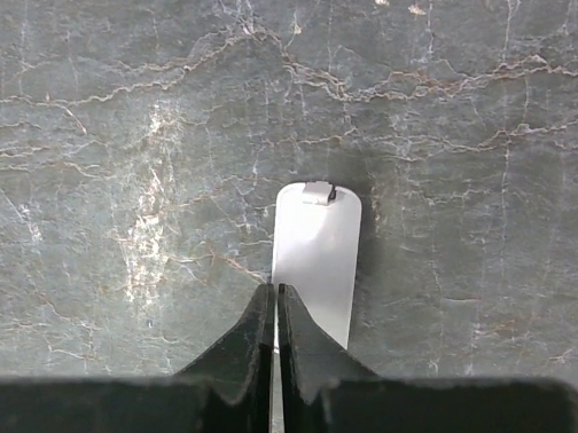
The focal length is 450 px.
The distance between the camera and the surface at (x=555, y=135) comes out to 5.4 inches.
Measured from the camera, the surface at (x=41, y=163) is 5.8 inches away.
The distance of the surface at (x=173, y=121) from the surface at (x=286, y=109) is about 1.4 inches.
